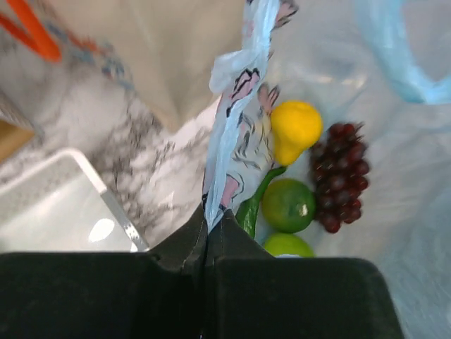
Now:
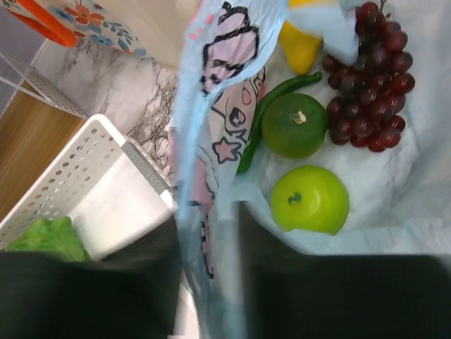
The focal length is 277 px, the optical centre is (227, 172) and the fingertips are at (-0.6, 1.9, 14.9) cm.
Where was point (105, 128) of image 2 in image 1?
[79, 165]
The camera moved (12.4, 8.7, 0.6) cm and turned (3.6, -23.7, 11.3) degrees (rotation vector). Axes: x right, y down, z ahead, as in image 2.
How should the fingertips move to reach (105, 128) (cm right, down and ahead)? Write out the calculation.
Match in image 1: (79, 165)
Lens distortion: small
Without the rotation = (79, 165) rotated by (-3.6, 23.7, -11.3) degrees = (208, 198)
Disparity in x = 208 - 105 = 103 px
Pixels from centre = 208 - 227 = -19 px
Depth = (focal length × move right - pixels from centre × move ahead) / disparity = (277 × 12.4 - (-19) × 0.6) / 103 = (3434.8 - (-11.4)) / 103 = 3446.2 / 103 = 33.5 cm
Right of the camera = (x - centre x) × depth / focal length = (105 - 227) × 33.5 / 277 = -14.8 cm
Down from the camera = (y - centre y) × depth / focal length = (128 - 172) × 33.5 / 277 = -5.3 cm
From the fingertips = (right, down, depth) - fingertips = (-14.8, -5.3, 33.5) - (-0.6, 1.9, 14.9) = (-14.2, -7.2, 18.6) cm
Between the fingers? no
